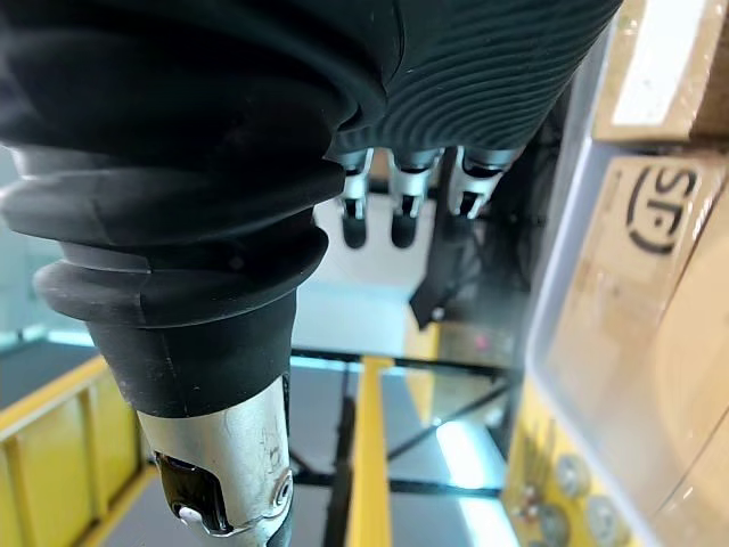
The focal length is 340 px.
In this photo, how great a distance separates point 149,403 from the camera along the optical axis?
0.232 ft

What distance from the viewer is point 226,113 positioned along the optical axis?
4.8 centimetres

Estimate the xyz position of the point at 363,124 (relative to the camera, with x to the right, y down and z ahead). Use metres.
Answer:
(0.002, -0.033, 0.070)

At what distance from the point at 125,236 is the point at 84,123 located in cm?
1.5

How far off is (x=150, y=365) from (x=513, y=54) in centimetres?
8.9

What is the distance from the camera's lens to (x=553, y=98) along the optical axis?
7.7cm

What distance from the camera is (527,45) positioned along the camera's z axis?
0.203 ft

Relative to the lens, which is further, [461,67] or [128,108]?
[461,67]

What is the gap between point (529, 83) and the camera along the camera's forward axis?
71 mm

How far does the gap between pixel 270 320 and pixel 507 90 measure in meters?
0.07

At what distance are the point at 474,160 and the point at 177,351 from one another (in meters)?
0.10

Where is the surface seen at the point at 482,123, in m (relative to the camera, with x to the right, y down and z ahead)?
(0.030, -0.039, 0.082)

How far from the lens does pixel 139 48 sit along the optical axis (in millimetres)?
40

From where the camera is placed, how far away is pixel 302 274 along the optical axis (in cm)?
6.7

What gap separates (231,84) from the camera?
46 millimetres

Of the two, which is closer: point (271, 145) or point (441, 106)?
point (271, 145)

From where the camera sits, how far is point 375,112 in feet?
0.22

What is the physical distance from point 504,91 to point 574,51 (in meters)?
0.01

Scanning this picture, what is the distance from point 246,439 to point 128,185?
60 millimetres

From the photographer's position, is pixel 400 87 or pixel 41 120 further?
pixel 400 87

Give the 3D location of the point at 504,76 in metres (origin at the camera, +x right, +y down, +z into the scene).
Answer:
(0.030, -0.042, 0.069)
